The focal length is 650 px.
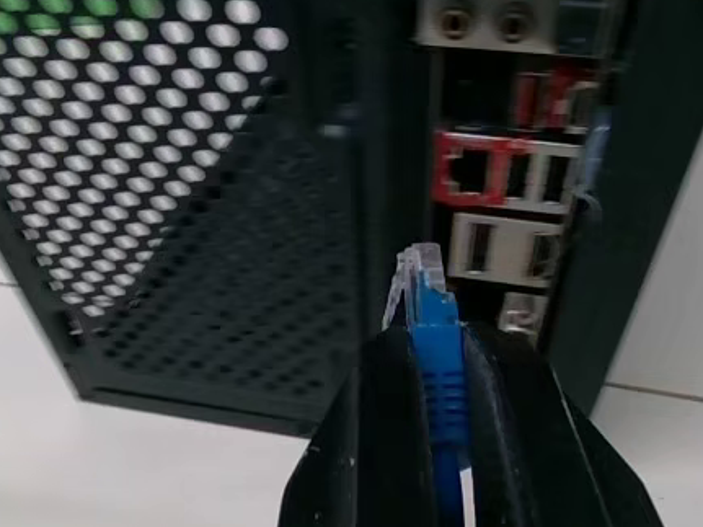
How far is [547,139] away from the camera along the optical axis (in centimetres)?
14.3

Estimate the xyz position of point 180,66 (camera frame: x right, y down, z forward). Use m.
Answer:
(-0.038, -0.044, 0.146)

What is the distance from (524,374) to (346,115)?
0.087 m

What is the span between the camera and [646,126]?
0.438 ft

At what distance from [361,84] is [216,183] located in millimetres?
48

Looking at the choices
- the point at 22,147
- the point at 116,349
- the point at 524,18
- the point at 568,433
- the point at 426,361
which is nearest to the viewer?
the point at 568,433

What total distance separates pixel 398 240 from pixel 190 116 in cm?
6.0

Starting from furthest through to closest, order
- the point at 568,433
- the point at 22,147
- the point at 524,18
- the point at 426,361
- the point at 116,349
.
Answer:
the point at 116,349, the point at 22,147, the point at 524,18, the point at 426,361, the point at 568,433

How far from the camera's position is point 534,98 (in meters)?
0.138

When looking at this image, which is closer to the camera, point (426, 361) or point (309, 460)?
point (309, 460)

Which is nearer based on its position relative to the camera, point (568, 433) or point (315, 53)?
point (568, 433)

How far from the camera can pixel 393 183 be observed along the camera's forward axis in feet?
0.513

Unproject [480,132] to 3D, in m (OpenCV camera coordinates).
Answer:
(0.029, -0.029, 0.146)

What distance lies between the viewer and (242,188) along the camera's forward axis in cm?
16.5

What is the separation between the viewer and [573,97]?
0.136m

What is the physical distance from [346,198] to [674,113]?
75 mm

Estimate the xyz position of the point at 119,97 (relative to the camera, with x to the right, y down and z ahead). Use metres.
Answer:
(-0.055, -0.039, 0.155)

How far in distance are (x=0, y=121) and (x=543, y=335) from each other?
0.156 metres

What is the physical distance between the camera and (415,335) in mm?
92

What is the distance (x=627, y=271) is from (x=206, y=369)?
13.9cm

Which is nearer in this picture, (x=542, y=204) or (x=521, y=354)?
(x=521, y=354)

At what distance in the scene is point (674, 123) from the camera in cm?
13.1

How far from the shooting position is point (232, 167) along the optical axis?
0.529 feet
